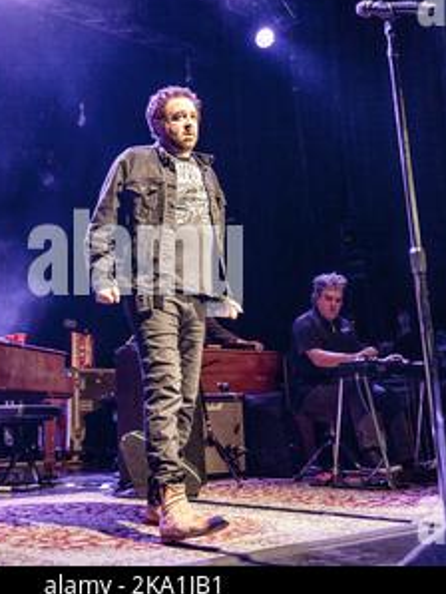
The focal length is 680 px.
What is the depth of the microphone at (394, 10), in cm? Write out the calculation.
Opposite edges: (355, 9), (435, 10)
Actual span across the line of sight ~ 35.2 cm
Span in pixels = sqrt((435 - 355)**2 + (10 - 9)**2) = 80 px
Distance = focal length * actual span / span in pixels = 680 * 35.2 / 80 = 299.2 cm
